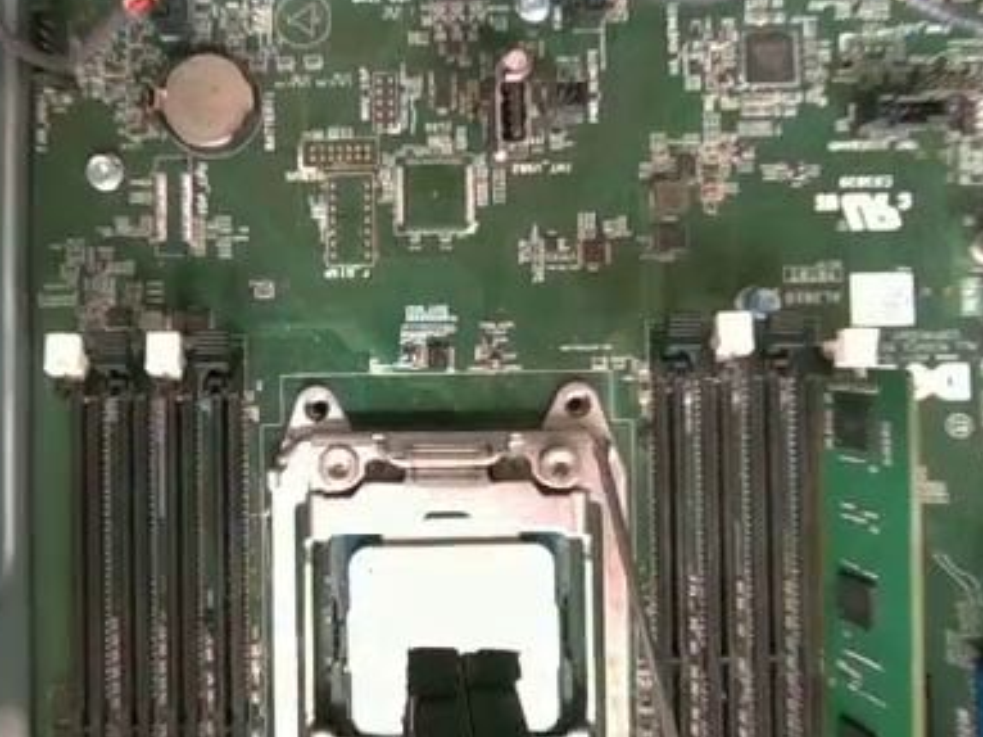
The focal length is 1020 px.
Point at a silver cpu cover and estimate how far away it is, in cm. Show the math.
Position in the image: (468, 537)
Edge pixels: (273, 588), (625, 581)
Apparent size = √((625 - 273)² + (588 - 581)²) = 352 px
Real size ≈ 7.5 cm
Distance = focal length × real size / apparent size = 1020 × 7.5 / 352 = 21.7 cm
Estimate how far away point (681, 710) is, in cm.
21.4
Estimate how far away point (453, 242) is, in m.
0.221
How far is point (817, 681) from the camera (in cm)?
21.1
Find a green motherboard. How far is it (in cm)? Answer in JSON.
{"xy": [850, 247], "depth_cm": 21.9}
